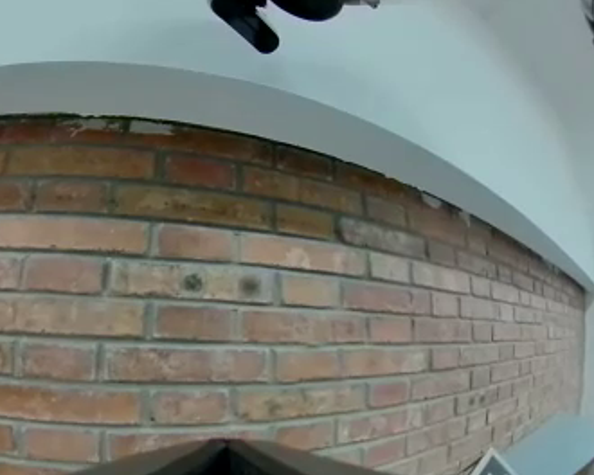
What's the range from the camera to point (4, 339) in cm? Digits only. 19.9
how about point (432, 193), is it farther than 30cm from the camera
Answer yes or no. yes
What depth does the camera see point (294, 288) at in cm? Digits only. 41.5
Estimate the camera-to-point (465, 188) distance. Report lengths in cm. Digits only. 55.1
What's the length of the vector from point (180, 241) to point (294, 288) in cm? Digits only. 18.2
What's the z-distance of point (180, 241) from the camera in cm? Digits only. 35.2
